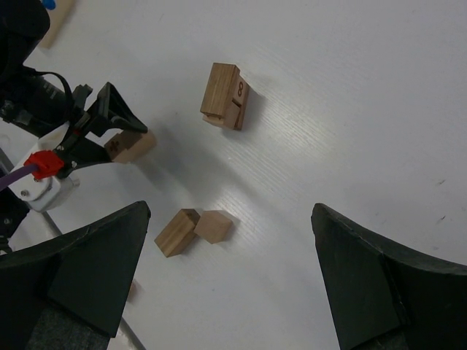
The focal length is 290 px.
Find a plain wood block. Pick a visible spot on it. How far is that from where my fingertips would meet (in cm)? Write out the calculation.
Where the fingertips would meet: at (229, 209), depth ≈ 14.9 cm
Plain wood block: at (177, 235), depth ≈ 35.7 cm
Ahead = object depth − fingertip depth = 35.7 − 14.9 = 20.8 cm
Right of the fingertips ≈ -7.1 cm
Down from the fingertips ≈ 5.8 cm
Total distance = √(ahead² + right² + down²) = √(20.8² + (-7.1)² + 5.8²) = 22.7 cm
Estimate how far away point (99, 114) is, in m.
0.282
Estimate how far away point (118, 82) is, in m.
0.461
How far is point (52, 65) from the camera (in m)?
0.529
